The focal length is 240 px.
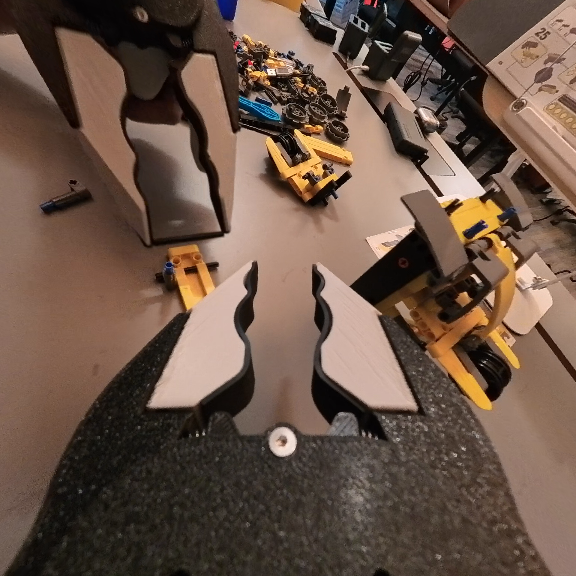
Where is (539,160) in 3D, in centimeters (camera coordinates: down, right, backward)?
(-13.0, 25.6, -24.6)

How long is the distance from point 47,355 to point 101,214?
108 millimetres

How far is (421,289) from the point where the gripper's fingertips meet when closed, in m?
0.092

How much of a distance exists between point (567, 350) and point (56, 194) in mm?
601

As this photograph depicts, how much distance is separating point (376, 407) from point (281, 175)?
0.253 metres

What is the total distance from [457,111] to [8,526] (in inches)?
172.32

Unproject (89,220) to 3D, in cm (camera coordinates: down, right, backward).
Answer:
(-5.1, -15.0, -18.3)

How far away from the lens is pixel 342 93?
39.6cm

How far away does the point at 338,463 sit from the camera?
0.159 feet

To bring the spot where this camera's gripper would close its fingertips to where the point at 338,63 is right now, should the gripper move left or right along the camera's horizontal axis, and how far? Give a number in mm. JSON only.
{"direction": "right", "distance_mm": 110}

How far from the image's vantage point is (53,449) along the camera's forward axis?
0.407ft

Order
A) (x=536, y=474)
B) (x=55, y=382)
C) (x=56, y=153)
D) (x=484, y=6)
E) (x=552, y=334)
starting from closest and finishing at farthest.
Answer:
(x=55, y=382), (x=56, y=153), (x=536, y=474), (x=484, y=6), (x=552, y=334)

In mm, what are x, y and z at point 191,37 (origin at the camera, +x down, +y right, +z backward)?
(-145, -56, -140)

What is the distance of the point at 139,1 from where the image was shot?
0.120 meters

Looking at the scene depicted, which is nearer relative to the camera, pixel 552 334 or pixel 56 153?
pixel 56 153

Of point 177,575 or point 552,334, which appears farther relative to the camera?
point 552,334

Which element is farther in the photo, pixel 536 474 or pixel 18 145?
pixel 536 474

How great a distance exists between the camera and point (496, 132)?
150.5cm

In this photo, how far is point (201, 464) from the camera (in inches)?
1.91

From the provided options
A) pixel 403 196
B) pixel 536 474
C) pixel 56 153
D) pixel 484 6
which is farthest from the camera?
pixel 484 6

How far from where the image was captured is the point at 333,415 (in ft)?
0.248

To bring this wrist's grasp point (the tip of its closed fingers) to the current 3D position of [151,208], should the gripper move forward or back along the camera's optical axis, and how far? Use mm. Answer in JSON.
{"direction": "forward", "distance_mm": 54}

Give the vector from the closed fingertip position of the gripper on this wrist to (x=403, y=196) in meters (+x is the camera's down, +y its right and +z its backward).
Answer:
(-0.026, 0.052, 0.045)

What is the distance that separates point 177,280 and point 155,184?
0.104 metres

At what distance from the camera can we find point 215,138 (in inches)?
6.07

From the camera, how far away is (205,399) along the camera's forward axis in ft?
0.209

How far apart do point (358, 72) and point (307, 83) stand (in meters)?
0.229
